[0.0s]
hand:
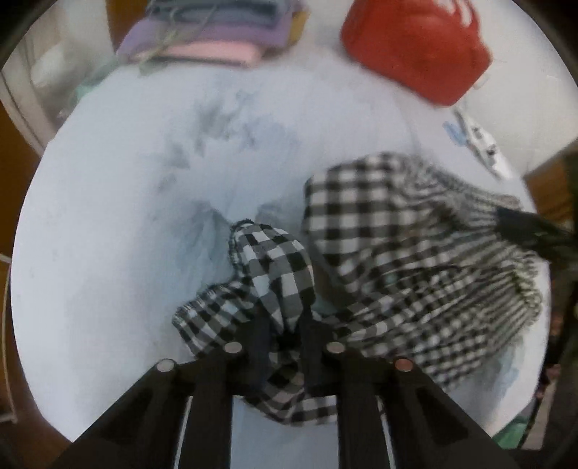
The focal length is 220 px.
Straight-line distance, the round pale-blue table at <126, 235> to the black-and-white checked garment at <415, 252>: 24.2cm.
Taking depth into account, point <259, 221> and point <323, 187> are 5.8cm apart.
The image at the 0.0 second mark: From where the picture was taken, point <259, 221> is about 18.1cm away.
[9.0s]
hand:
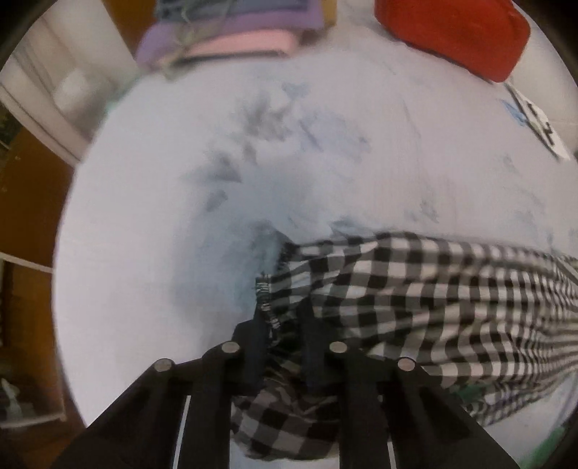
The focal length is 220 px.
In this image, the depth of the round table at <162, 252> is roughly 15.4cm.
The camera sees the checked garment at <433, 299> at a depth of 12.2cm.
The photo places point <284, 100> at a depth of 18.4cm.
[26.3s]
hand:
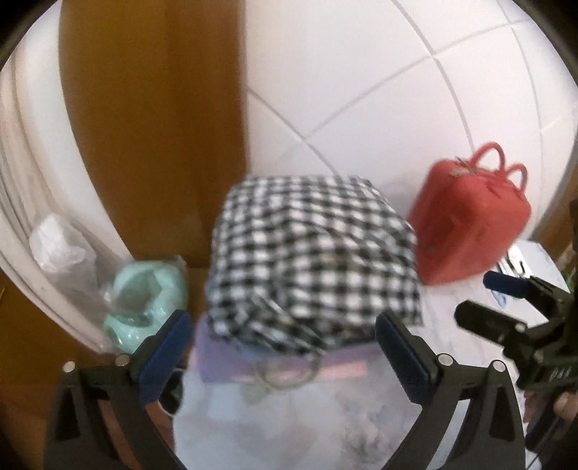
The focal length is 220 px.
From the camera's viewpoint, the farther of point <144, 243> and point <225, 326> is point <144, 243>.
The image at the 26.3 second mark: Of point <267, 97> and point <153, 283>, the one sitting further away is point <153, 283>.
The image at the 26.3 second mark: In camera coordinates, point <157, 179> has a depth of 40.2cm.
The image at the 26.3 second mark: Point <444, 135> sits 42.7cm from the camera.
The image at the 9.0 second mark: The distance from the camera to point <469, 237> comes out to 13.9cm.
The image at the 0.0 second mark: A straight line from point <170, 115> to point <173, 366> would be 24.9cm long.
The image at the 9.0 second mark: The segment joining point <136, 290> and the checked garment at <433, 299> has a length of 22.1cm.
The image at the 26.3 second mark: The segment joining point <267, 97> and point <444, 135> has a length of 46.1cm.
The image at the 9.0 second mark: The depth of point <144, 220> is 16.2cm.
